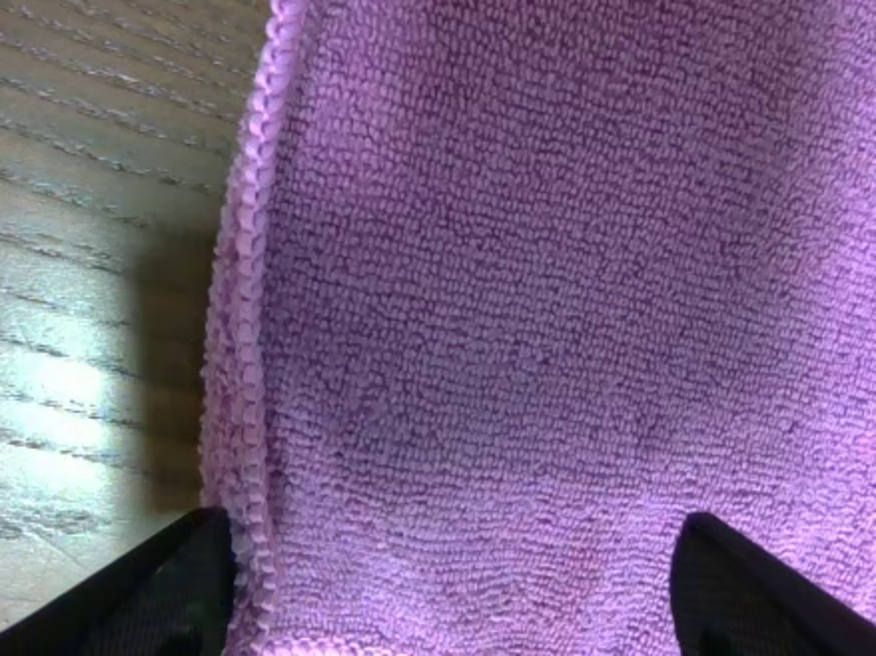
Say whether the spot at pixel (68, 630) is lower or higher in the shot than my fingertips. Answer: lower
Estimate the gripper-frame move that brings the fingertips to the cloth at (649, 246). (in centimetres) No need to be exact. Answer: right by 3 centimeters, up by 4 centimeters, forward by 3 centimeters
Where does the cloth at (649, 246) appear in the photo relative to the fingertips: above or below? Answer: above
